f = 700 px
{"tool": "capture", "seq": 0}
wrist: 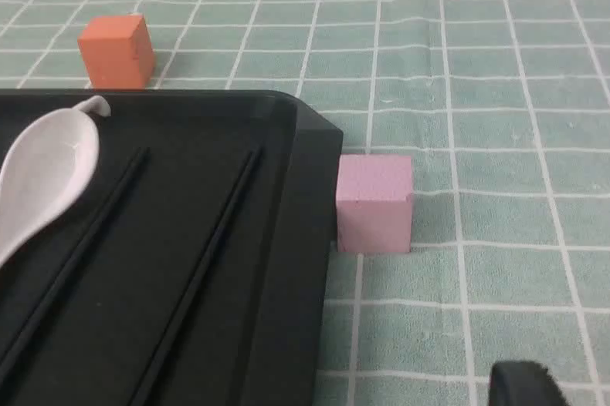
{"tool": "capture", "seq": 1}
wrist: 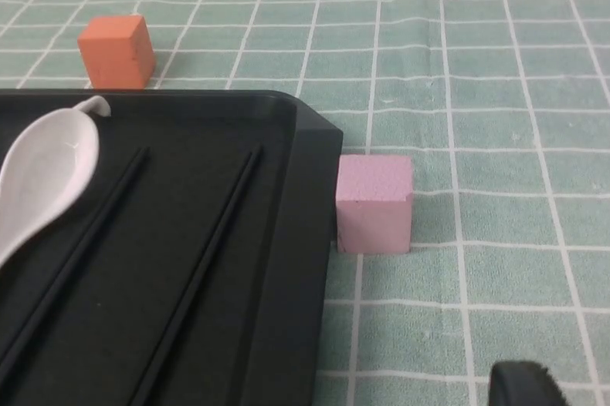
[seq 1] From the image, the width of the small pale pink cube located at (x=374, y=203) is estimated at 3.4 cm.
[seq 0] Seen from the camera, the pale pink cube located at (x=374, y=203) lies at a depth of 31.2 cm.
